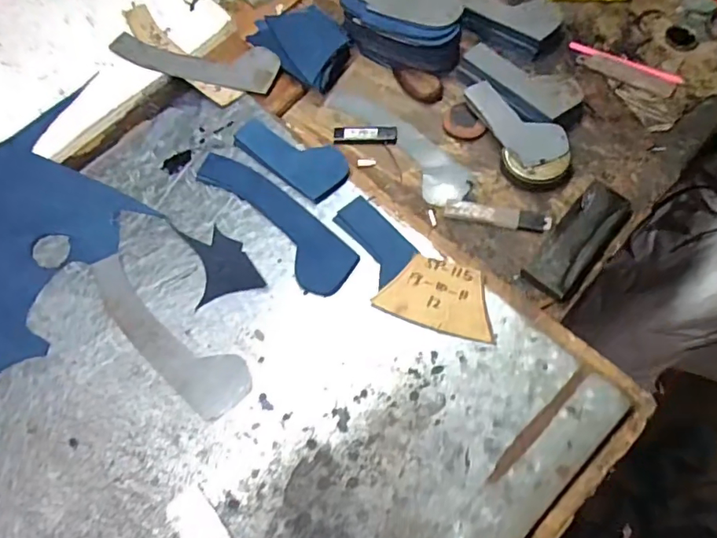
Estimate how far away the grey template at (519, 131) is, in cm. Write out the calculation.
Endpoints: (473, 84), (557, 158)
Real size ≈ 13.4 cm
Size in pixels = sqrt((557 - 473)^2 + (158 - 84)^2) = 112 px
Focal length ≈ 500 px
Distance = focal length * real size / size in pixels = 500 * 13.4 / 112 = 59.8 cm
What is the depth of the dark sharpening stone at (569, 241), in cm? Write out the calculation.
Endpoints: (613, 190), (540, 290)
Real size ≈ 13.7 cm
Size in pixels = sqrt((613 - 540)^2 + (290 - 190)^2) = 124 px
Distance = focal length * real size / size in pixels = 500 * 13.7 / 124 = 55.2 cm
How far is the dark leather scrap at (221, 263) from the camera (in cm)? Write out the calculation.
Endpoints: (164, 216), (197, 309)
Real size ≈ 11.0 cm
Size in pixels = sqrt((197 - 164)^2 + (309 - 216)^2) = 99 px
Distance = focal length * real size / size in pixels = 500 * 11.0 / 99 = 55.6 cm
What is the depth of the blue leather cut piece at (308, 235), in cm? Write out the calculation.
Endpoints: (204, 161), (344, 282)
Real size ≈ 21.2 cm
Size in pixels = sqrt((344 - 204)^2 + (282 - 161)^2) = 185 px
Distance = focal length * real size / size in pixels = 500 * 21.2 / 185 = 57.3 cm
